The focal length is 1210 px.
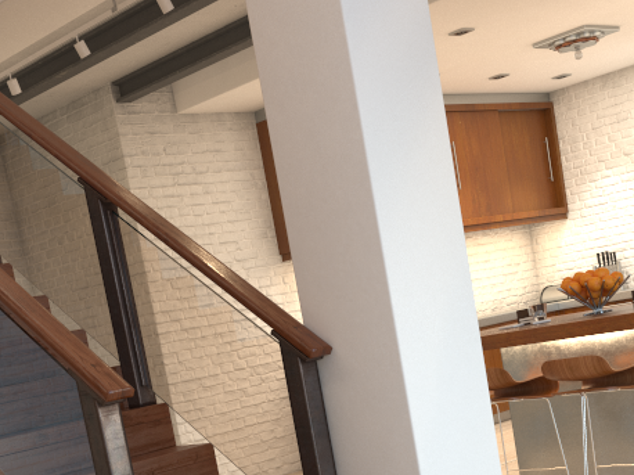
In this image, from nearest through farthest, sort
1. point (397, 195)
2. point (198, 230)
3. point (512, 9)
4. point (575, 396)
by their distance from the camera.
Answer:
1. point (397, 195)
2. point (575, 396)
3. point (512, 9)
4. point (198, 230)

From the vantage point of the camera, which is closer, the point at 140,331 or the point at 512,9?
the point at 140,331

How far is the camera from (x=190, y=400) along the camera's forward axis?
4914 millimetres

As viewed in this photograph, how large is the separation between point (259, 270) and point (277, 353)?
5.09 m

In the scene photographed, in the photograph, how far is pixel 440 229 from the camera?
442cm

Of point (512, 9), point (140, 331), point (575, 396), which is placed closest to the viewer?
point (140, 331)

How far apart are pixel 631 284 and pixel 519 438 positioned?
532cm

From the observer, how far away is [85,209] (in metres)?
5.30

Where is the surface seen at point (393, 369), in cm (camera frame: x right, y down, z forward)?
(27, 45, 420)

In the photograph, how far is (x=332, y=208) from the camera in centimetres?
435

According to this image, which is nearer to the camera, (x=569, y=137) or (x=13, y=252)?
(x=13, y=252)

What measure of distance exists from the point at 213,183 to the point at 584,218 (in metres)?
3.98

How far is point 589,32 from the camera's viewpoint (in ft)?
30.3

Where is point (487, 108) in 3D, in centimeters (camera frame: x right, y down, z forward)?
(149, -107, 1118)

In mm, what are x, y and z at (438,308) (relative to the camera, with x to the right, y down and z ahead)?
(428, 249, 4347)

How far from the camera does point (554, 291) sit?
11706 millimetres

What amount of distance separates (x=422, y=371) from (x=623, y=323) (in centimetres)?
160

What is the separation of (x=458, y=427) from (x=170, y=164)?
5247 millimetres

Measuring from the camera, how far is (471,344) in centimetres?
444

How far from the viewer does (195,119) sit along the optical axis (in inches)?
371

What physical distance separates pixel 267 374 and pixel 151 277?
0.75 meters

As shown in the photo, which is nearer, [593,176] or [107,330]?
[107,330]

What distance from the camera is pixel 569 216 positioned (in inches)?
465
